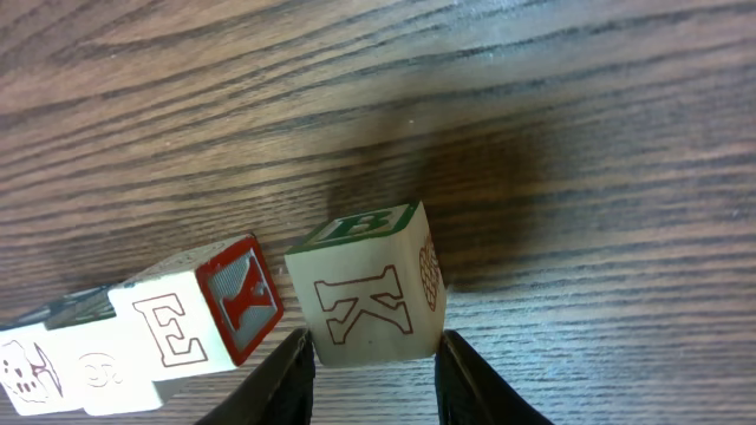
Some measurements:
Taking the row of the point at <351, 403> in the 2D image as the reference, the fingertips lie above it.
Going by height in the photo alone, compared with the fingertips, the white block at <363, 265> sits higher.
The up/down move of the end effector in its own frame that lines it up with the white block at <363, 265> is 2.6 centimetres up.
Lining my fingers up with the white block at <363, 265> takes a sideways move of 0.2 centimetres to the left.
